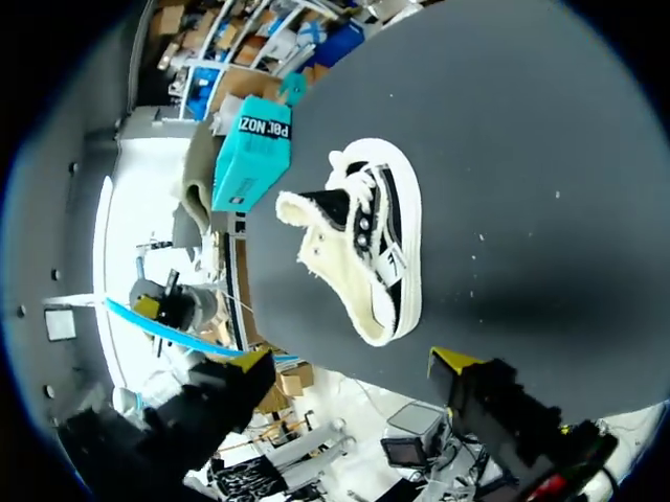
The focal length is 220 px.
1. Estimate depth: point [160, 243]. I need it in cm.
134.7 centimetres
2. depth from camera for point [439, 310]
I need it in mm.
235 millimetres
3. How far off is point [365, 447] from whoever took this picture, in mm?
1459 millimetres
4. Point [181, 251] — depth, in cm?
252.0 centimetres
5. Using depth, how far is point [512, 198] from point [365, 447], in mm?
2104 millimetres
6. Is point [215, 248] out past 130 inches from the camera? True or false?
false
